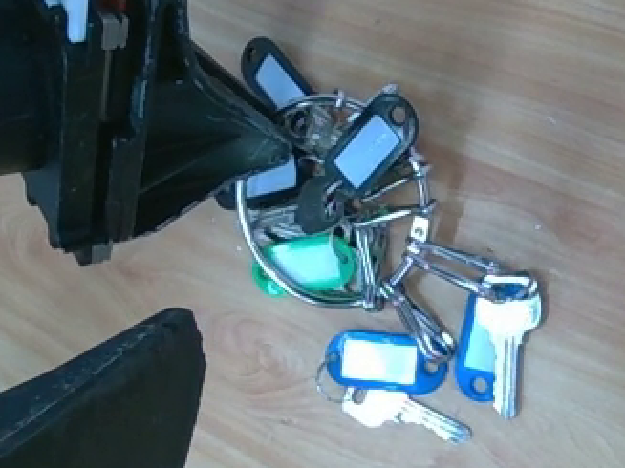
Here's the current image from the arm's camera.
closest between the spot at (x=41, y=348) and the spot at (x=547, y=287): the spot at (x=547, y=287)
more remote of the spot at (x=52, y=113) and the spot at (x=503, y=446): the spot at (x=503, y=446)
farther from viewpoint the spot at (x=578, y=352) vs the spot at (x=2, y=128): the spot at (x=578, y=352)
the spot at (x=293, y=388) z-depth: 34.3 cm
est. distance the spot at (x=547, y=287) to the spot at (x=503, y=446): 6.2 cm
